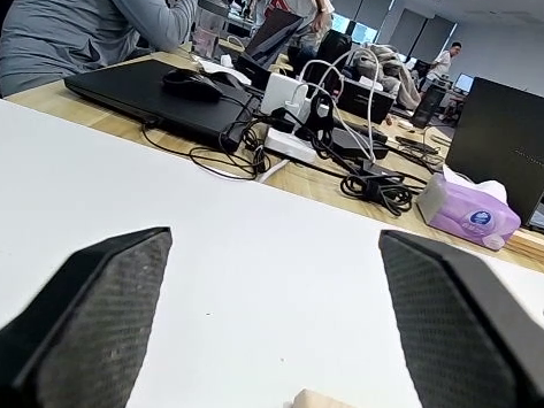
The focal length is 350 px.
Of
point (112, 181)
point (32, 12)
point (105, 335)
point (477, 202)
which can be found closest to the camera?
point (105, 335)

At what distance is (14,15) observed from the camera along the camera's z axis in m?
0.934

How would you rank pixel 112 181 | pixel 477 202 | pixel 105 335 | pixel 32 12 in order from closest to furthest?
1. pixel 105 335
2. pixel 112 181
3. pixel 477 202
4. pixel 32 12

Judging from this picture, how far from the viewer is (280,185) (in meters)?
0.536

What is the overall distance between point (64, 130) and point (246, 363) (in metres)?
0.369

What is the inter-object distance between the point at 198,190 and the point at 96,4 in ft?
2.830

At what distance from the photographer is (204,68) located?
1024 millimetres

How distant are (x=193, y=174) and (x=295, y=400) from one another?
12.30 inches

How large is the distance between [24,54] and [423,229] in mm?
1031

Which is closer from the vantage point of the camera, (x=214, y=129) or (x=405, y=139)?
(x=214, y=129)

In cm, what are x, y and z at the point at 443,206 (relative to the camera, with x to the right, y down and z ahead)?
(27.3, 0.4, 55.1)

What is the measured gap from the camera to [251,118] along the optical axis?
70.6 cm

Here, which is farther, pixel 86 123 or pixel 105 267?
pixel 86 123

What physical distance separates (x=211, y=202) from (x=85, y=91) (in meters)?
0.305

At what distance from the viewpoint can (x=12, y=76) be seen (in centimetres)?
92.3

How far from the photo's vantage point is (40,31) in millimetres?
933

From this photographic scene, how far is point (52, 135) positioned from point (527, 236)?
0.733m

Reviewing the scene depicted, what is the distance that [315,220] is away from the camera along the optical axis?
0.448 meters

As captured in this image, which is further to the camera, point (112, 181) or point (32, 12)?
point (32, 12)

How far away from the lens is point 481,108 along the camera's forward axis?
0.882 m

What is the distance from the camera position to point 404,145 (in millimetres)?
1096

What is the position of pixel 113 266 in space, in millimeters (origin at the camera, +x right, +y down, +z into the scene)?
(-31, 12, 69)

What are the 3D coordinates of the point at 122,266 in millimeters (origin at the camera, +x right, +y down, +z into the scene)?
(-31, 13, 72)
